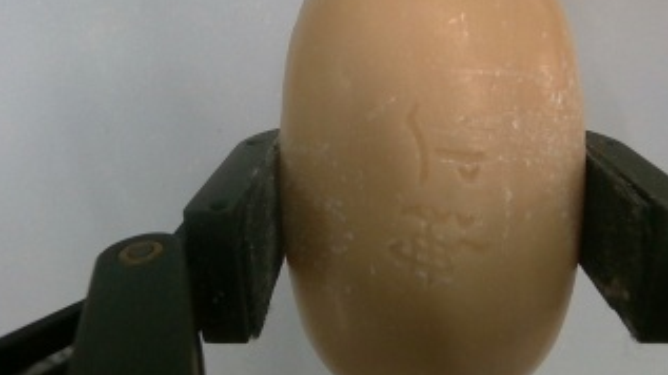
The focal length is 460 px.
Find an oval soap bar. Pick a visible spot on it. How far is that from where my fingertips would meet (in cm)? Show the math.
Where the fingertips would meet: pixel (425, 165), depth ≈ 11.2 cm
Oval soap bar: pixel (430, 140), depth ≈ 6.6 cm
Forward = object depth − fingertip depth = 6.6 − 11.2 = -4.6 cm
Right of the fingertips ≈ -0.3 cm
Down from the fingertips ≈ -0.6 cm
Straight-line distance = √(forward² + right² + down²) = √((-4.6)² + (-0.3)² + (-0.6)²) = 4.6 cm
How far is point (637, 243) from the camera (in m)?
0.069
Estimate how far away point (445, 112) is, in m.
0.066
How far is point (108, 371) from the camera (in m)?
0.046
